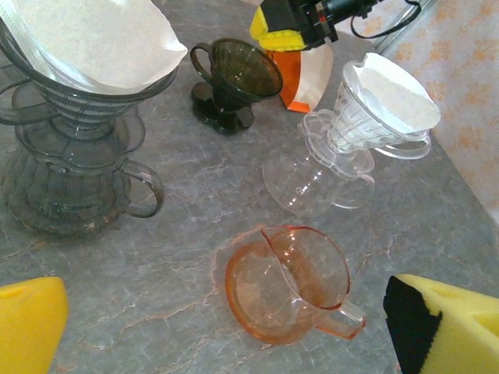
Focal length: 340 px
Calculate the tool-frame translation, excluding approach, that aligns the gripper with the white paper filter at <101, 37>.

Shift 72 millimetres left and 56 millimetres up.

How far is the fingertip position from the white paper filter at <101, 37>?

Distance is 166 millimetres.

